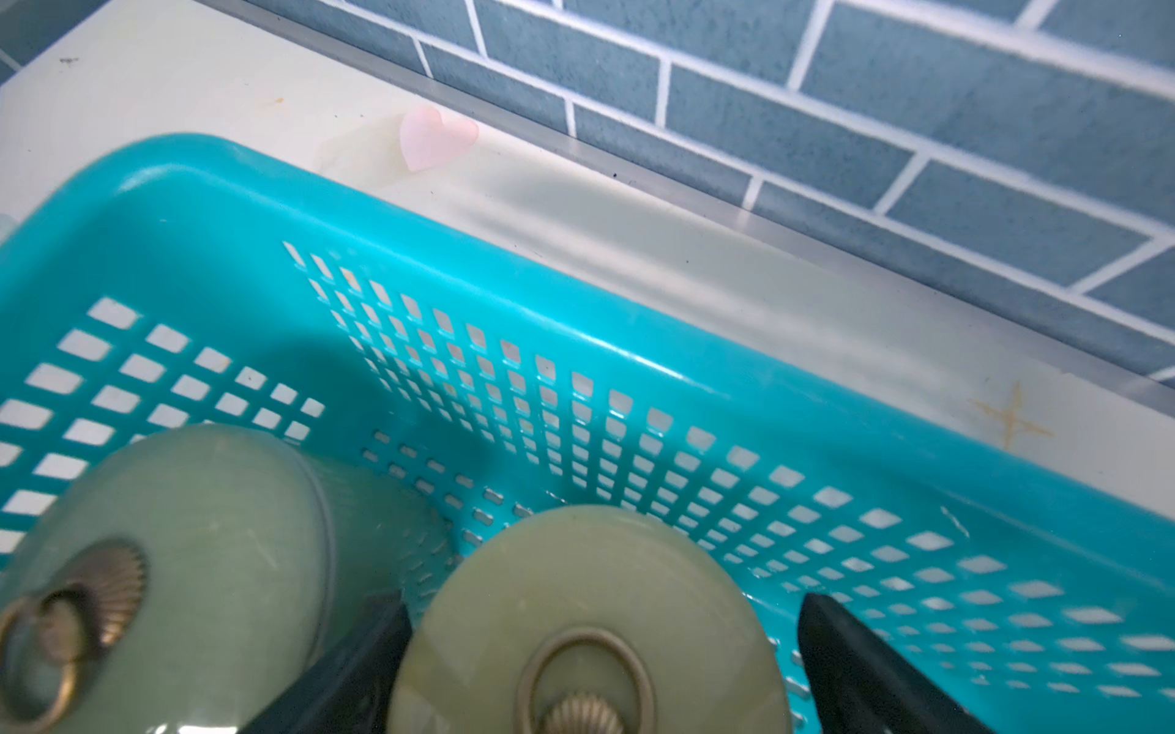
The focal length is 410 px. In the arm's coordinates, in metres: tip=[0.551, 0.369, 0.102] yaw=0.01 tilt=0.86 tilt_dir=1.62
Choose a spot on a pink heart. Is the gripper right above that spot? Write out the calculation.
Pink heart: at (438, 136)
Going straight down, the gripper lands at: (611, 615)
Offset right in the image ≈ -0.113 m
Offset up in the image ≈ 0.254 m
Image right, in the arm's axes = (cos(yaw), sin(yaw)) = (cos(0.01), sin(0.01)) = (1.000, 0.010)
Image up, in the arm's axes = (-sin(yaw), cos(yaw)) = (-0.010, 1.000)
Move = offset right · image right + offset up · image up = -0.113 · (1.000, 0.010) + 0.254 · (-0.010, 1.000) = (-0.116, 0.253) m
Target = tip + move = (0.551, 0.369) + (-0.116, 0.253) = (0.435, 0.622) m
Length of the move = √((-0.116)² + 0.253²) = 0.278 m
Lined up (within 0.02 m)? 0.278 ≥ 0.02, so no
